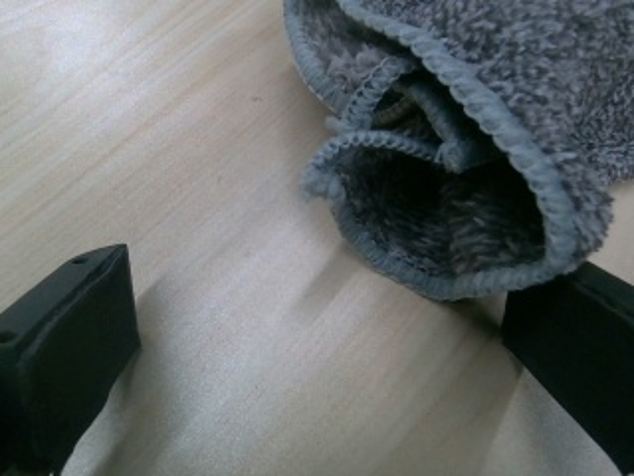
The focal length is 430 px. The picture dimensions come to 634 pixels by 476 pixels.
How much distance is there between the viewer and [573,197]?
0.069 meters

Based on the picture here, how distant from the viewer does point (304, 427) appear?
0.094 m

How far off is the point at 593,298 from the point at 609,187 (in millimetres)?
77

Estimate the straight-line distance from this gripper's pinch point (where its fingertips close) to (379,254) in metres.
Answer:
0.017

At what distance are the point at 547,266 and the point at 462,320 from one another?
0.042 metres

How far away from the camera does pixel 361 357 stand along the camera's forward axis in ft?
0.334

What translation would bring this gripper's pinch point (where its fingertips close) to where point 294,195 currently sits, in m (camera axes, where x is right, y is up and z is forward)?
(-0.006, 0.019, 0.007)

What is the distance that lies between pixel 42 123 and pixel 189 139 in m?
0.046

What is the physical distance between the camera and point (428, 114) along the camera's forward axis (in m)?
0.075

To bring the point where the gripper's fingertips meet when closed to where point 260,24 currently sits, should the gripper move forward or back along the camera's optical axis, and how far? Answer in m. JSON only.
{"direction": "forward", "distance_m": 0.039}

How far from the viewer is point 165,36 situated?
0.146m

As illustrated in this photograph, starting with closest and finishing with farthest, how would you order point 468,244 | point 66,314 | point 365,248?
point 66,314, point 468,244, point 365,248

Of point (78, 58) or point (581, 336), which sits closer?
point (581, 336)

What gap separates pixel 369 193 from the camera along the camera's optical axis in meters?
0.101

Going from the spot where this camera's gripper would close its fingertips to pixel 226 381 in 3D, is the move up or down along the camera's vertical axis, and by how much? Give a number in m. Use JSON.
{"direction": "down", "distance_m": 0.025}

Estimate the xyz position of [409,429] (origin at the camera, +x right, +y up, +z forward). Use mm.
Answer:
(20, -42, 96)

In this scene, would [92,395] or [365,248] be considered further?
[365,248]

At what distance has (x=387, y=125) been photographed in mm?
80

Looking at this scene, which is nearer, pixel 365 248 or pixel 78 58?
pixel 365 248

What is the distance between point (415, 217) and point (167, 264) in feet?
0.204

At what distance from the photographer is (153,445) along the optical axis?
0.089m

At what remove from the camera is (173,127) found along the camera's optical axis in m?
0.128

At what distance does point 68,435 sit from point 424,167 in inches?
3.37

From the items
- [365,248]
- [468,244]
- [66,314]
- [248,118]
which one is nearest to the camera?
[66,314]

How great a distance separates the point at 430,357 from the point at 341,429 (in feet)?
0.088

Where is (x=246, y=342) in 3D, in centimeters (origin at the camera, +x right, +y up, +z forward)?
(-1.7, -2.5, 10.1)

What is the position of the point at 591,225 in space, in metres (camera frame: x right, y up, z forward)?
(0.041, 0.002, 0.069)
